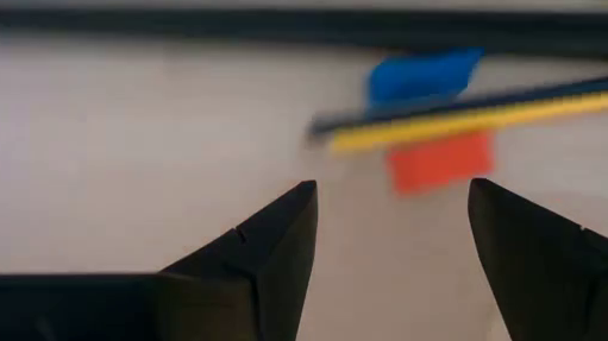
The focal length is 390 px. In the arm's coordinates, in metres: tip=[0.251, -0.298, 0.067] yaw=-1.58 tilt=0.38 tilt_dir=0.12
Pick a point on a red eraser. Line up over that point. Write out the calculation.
Red eraser: pixel (442, 164)
Going straight down, the gripper lands at: (385, 169)
Gap right in the image ≈ 0.027 m
Gap up in the image ≈ 0.002 m
Image right, in the arm's axes = (cos(yaw), sin(yaw)) = (cos(-1.58), sin(-1.58)) = (-0.009, -1.000)
Image up, in the arm's axes = (-sin(yaw), cos(yaw)) = (1.000, -0.009)
Move = gap right × image right + gap up × image up = 0.027 × (-0.009, -1.000) + 0.002 × (1.000, -0.009) = (0.002, -0.027) m
New position = tip + move = (0.251, -0.298) + (0.002, -0.027) = (0.253, -0.325) m
Length of the move = √(0.002² + (-0.027)²) = 0.027 m
Lined up before moving (within 0.02 m)? 0.027 ≥ 0.02, so no
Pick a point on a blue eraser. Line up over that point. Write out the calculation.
Blue eraser: pixel (422, 74)
Going straight down, the gripper lands at: (385, 169)
Gap right in the image ≈ 0.017 m
Gap up in the image ≈ 0.043 m
Image right, in the arm's axes = (cos(yaw), sin(yaw)) = (cos(-1.58), sin(-1.58)) = (-0.009, -1.000)
Image up, in the arm's axes = (-sin(yaw), cos(yaw)) = (1.000, -0.009)
Move = gap right × image right + gap up × image up = 0.017 × (-0.009, -1.000) + 0.043 × (1.000, -0.009) = (0.043, -0.017) m
New position = tip + move = (0.251, -0.298) + (0.043, -0.017) = (0.294, -0.315) m
Length of the move = √(0.043² + (-0.017)²) = 0.046 m
Lined up before moving (within 0.02 m)? 0.046 ≥ 0.02, so no
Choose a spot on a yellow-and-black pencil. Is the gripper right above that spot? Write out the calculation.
Yellow-and-black pencil: pixel (495, 117)
Going straight down, the gripper lands at: (385, 169)
Gap right in the image ≈ 0.051 m
Gap up in the image ≈ 0.025 m
Image right, in the arm's axes = (cos(yaw), sin(yaw)) = (cos(-1.58), sin(-1.58)) = (-0.009, -1.000)
Image up, in the arm's axes = (-sin(yaw), cos(yaw)) = (1.000, -0.009)
Move = gap right × image right + gap up × image up = 0.051 × (-0.009, -1.000) + 0.025 × (1.000, -0.009) = (0.025, -0.051) m
New position = tip + move = (0.251, -0.298) + (0.025, -0.051) = (0.276, -0.349) m
Length of the move = √(0.025² + (-0.051)²) = 0.057 m
Lined up (within 0.02 m)? 0.057 ≥ 0.02, so no
